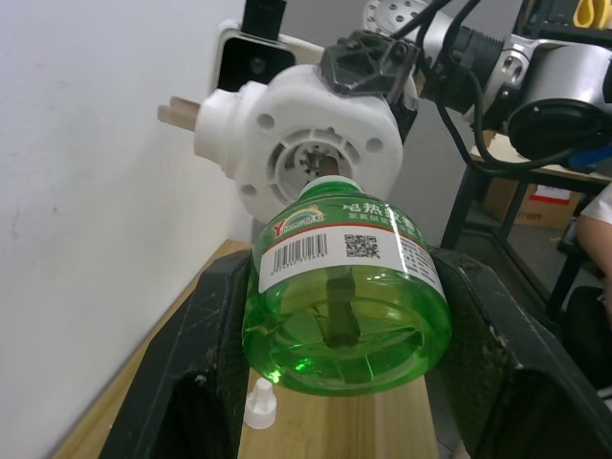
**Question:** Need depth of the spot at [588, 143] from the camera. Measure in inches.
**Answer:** roughly 9.5 inches

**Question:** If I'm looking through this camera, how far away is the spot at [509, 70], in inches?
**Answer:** roughly 9.8 inches

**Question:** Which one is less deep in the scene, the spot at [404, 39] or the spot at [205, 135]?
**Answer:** the spot at [205, 135]

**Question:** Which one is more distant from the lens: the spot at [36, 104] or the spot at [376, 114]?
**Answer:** the spot at [36, 104]

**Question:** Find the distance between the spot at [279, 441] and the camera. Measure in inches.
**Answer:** roughly 12.5 inches

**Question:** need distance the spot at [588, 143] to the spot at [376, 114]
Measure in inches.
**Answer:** roughly 8.1 inches

